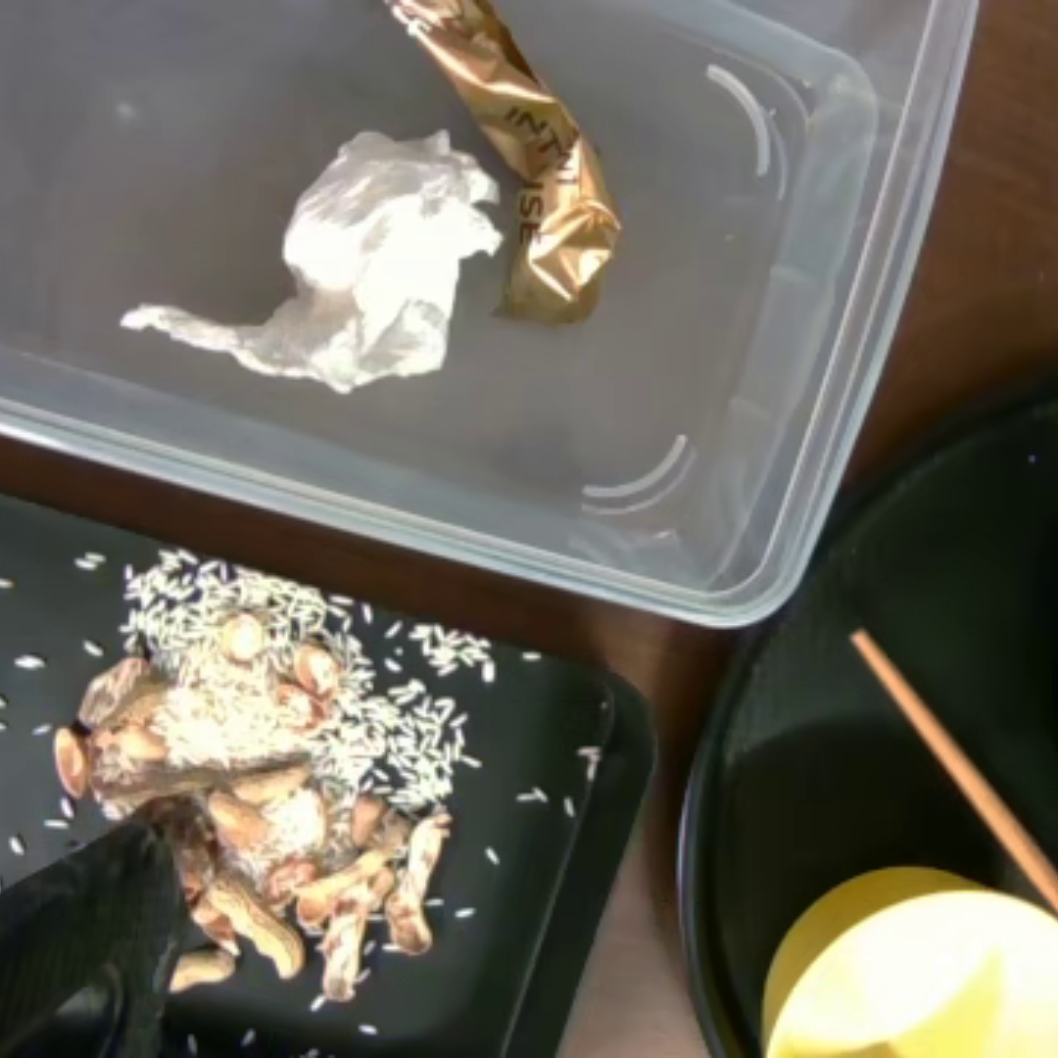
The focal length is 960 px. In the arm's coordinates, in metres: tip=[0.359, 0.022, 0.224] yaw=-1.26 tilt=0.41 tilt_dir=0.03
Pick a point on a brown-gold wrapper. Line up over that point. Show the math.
Brown-gold wrapper: pixel (565, 207)
Spot straight below the gripper: (569, 587)
Offset right in the image ≈ -0.003 m
Offset up in the image ≈ 0.120 m
Image right, in the arm's axes = (cos(yaw), sin(yaw)) = (cos(-1.26), sin(-1.26)) = (0.306, -0.952)
Image up, in the arm's axes = (-sin(yaw), cos(yaw)) = (0.952, 0.306)
Move = offset right * image right + offset up * image up = -0.003 * (0.306, -0.952) + 0.120 * (0.952, 0.306) = (0.113, 0.040) m
New position = tip + move = (0.359, 0.022) + (0.113, 0.040) = (0.472, 0.062) m
Distance to move = sqrt(0.113^2 + 0.040^2) = 0.120 m
Lined up before the move (within 0.02 m)? 0.120 >= 0.02, so no
